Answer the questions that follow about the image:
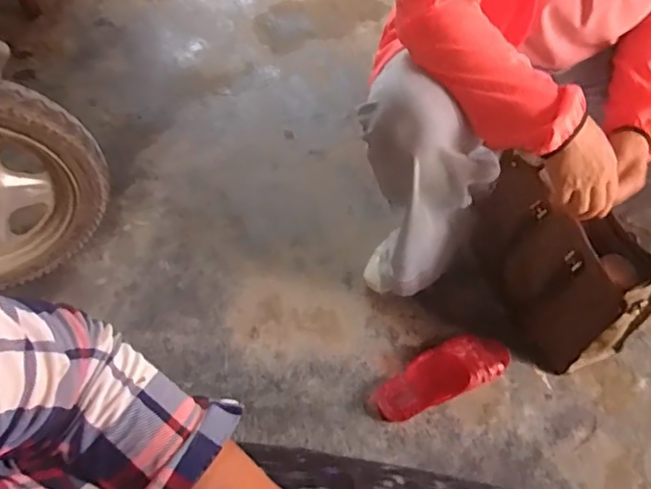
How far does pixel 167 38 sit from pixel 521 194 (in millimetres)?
935

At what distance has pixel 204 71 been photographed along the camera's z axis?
132.8cm

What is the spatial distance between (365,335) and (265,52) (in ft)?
2.495

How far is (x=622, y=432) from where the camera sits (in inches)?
34.83

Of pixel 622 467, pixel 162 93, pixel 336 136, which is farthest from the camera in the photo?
pixel 162 93

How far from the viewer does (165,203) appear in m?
1.118

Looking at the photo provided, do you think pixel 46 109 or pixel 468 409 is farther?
pixel 468 409

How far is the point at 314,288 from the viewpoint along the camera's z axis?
3.203 feet

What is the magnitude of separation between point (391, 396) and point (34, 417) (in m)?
0.615

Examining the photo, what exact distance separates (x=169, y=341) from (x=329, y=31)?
88.4 centimetres

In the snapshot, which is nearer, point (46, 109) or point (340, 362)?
point (46, 109)

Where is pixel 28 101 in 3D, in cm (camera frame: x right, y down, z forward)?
(-39.5, -19.0, 74.9)

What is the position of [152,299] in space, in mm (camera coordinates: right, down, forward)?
(-291, 93, 948)

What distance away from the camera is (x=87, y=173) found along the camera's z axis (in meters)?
0.861

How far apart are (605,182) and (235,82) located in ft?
2.951

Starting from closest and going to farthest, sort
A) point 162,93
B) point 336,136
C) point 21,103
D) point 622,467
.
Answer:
point 21,103
point 622,467
point 336,136
point 162,93

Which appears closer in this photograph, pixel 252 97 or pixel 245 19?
pixel 252 97

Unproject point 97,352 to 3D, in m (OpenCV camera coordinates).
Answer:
(-0.155, 0.074, 0.383)

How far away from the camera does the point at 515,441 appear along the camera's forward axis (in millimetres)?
862

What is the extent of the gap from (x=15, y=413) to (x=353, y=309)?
69.5 centimetres

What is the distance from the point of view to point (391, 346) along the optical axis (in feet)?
3.115

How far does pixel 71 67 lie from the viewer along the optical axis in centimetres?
134.5

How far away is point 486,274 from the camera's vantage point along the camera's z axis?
1.001 metres
